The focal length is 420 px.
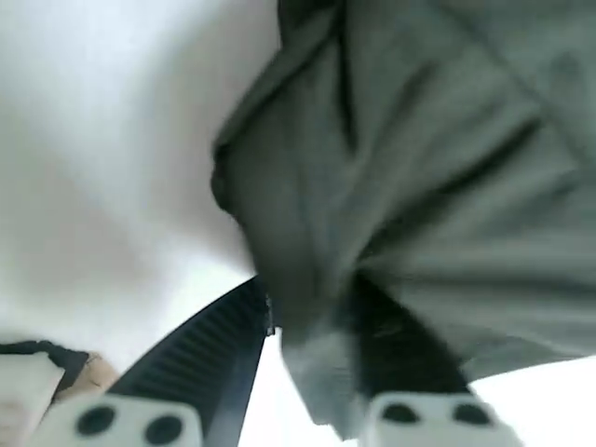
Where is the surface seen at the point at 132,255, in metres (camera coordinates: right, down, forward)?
(-0.050, 0.009, 0.121)

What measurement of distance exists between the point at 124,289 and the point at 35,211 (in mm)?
32

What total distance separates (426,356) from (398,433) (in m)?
0.025

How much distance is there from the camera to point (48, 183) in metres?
0.111

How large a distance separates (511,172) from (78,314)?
13.9 cm

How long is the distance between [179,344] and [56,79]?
2.71 inches

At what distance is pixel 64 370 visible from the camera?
13.6 centimetres

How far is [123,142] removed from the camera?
4.18 inches

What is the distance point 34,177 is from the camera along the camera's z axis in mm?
110

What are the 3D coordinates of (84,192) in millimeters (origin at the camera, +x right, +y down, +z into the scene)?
(-60, -8, 112)

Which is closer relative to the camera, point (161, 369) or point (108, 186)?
point (161, 369)

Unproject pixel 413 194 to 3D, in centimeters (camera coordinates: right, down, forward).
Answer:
(3.3, -0.9, 13.2)

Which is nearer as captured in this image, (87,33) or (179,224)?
(87,33)

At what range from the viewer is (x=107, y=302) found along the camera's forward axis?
5.01 inches

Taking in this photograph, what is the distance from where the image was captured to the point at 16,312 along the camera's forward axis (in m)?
0.128

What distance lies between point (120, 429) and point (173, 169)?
6.2 centimetres

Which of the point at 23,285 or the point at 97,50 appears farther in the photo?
the point at 23,285

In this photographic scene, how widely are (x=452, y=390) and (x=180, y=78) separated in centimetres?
9.0

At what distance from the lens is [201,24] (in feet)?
0.307

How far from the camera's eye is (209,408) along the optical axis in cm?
8.0

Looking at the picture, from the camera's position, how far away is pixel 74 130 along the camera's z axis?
105mm
